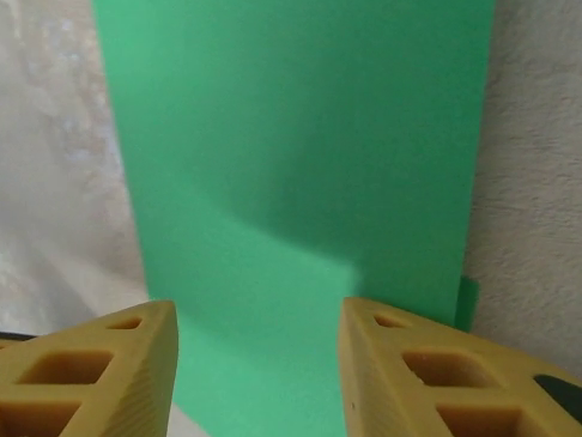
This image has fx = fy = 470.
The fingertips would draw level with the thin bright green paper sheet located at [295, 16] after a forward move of 0.8 in.
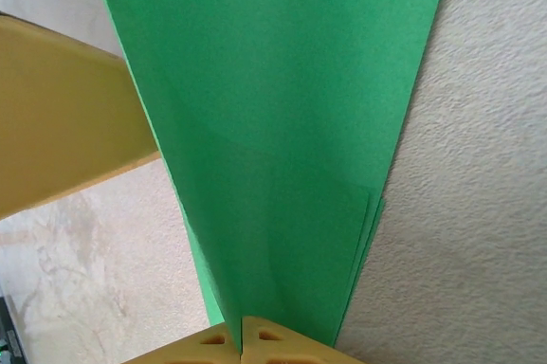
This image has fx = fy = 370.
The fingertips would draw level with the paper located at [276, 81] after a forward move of 0.9 in.
